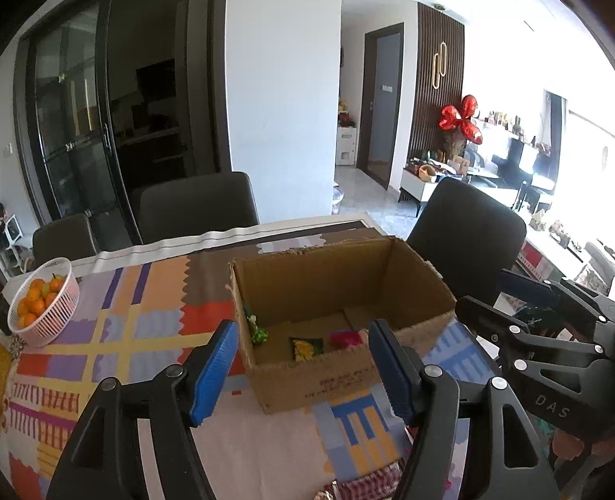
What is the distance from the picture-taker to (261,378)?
0.182 meters

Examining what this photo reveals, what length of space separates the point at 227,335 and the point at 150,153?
343.9 cm

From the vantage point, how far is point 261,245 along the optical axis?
564 millimetres

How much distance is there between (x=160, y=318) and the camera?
37.7 cm

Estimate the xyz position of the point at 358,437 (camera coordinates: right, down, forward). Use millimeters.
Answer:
(66, 235, 237)

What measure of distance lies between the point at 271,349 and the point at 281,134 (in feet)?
3.793

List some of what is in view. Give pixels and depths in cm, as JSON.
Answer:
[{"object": "open cardboard box", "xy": [337, 291], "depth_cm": 36.0}, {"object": "yellow-green packet", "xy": [306, 347], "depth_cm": 33.4}, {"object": "patchwork cloth", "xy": [147, 307], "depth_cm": 39.2}]

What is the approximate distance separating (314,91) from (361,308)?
1.174m

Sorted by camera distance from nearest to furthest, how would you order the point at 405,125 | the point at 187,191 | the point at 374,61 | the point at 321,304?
the point at 321,304
the point at 187,191
the point at 405,125
the point at 374,61

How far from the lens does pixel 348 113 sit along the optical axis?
130.01 inches

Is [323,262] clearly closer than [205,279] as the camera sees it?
Yes

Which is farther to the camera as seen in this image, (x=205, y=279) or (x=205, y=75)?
(x=205, y=75)

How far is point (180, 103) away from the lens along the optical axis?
1.138 m

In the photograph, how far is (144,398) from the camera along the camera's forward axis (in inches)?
2.31

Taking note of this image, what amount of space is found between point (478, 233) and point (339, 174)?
109.75 inches

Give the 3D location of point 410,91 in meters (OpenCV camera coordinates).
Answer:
(1.039, -1.614, 1.923)

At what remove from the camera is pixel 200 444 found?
0.702 feet

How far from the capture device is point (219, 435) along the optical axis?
0.754 ft
